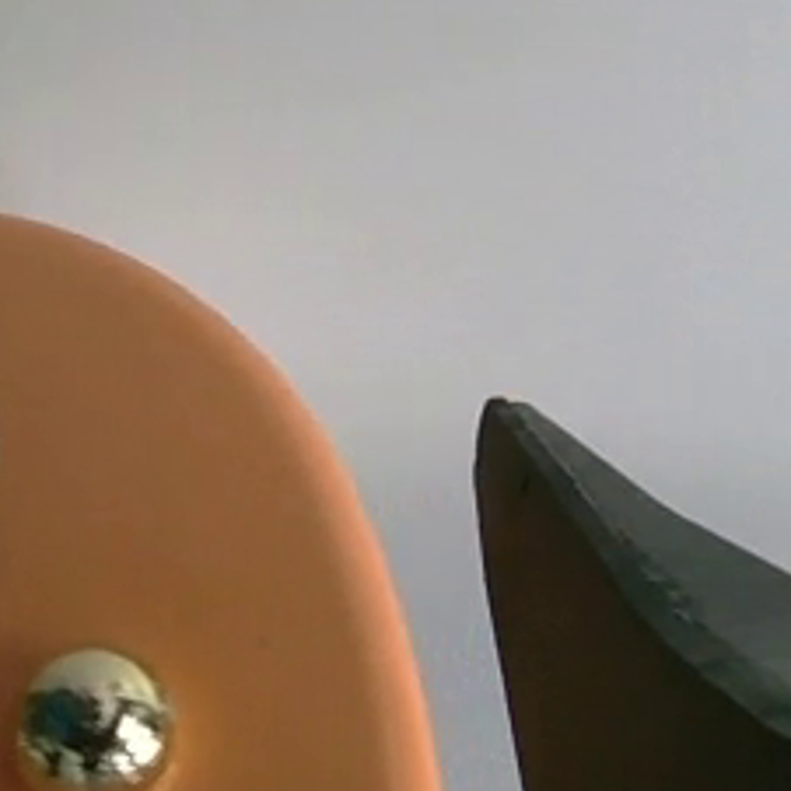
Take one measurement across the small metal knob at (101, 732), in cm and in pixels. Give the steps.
Physical size ≈ 1.8 cm
Edge pixels: (23, 720), (168, 744)
Size in pixels = √((168 - 23)² + (744 - 720)²) = 147 px
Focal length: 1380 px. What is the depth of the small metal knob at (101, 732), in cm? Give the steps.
Distance from the camera = focal length × physical size / size in pixels = 1380 × 1.8 / 147 = 16.9 cm
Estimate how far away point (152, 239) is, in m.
0.328
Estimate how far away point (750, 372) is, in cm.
37.7
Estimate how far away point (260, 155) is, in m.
0.315
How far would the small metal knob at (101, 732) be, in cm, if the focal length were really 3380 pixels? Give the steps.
Distance from the camera = focal length × physical size / size in pixels = 3380 × 1.8 / 147 = 41.4 cm
